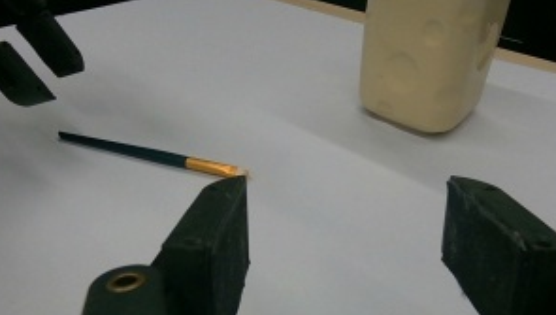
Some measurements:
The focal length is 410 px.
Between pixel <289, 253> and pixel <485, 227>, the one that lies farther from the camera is pixel <289, 253>.
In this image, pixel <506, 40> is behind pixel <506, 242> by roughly 75.1 in.
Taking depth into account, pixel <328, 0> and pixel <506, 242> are 70.2 in apart.
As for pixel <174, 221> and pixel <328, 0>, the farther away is pixel <328, 0>.
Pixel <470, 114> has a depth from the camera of 12.9 in.
